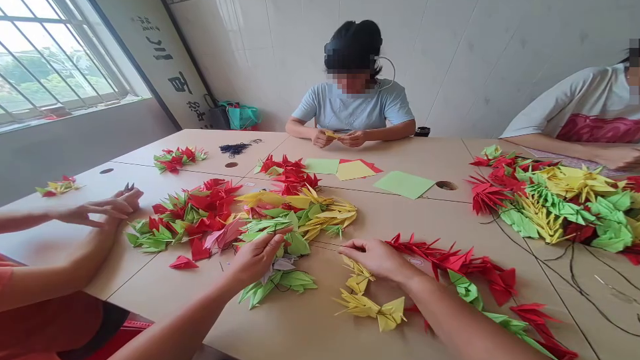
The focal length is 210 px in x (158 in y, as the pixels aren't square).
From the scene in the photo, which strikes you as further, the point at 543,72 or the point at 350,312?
the point at 543,72

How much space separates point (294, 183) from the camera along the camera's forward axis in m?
0.564

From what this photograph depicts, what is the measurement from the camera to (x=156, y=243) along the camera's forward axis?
16.54 inches

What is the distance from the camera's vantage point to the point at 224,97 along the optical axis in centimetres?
207.6

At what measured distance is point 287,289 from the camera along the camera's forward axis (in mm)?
341

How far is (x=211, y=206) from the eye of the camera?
0.516 metres

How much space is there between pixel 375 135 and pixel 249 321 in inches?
32.45

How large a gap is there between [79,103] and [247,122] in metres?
1.199

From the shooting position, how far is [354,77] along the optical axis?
0.855m

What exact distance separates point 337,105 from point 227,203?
2.555ft

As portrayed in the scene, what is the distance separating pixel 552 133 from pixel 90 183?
1.798 metres

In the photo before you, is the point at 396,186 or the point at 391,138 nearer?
the point at 396,186

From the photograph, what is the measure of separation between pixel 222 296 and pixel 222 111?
7.381 feet

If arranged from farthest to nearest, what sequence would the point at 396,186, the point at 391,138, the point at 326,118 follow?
the point at 326,118 → the point at 391,138 → the point at 396,186

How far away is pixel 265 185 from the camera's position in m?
0.618

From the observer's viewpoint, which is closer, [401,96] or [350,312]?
[350,312]

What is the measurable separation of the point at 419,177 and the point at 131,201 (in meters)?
0.862

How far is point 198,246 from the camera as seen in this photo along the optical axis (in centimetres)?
40.7

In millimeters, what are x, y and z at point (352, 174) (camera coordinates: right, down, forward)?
(103, -21, 714)

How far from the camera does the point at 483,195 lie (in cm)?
56.4

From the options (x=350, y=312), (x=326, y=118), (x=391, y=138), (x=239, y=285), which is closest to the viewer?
(x=239, y=285)

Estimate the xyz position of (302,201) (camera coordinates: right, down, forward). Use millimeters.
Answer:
(-44, 70, 505)

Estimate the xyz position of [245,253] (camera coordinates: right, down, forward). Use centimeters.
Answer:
(-11.6, 15.0, 30.1)
